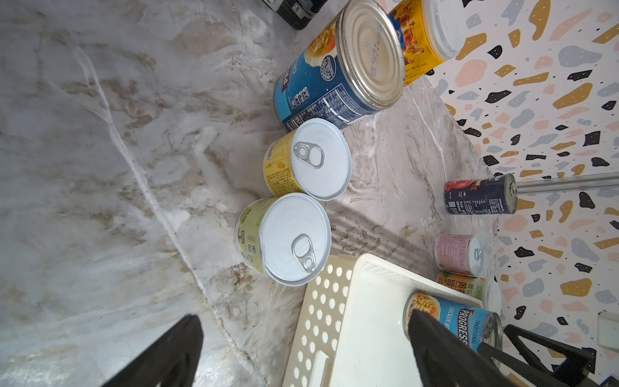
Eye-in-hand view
The span of the pink can @ [458, 250] along its longest direction is 97mm.
In this image, the depth of the pink can @ [458, 250] is roughly 415mm.
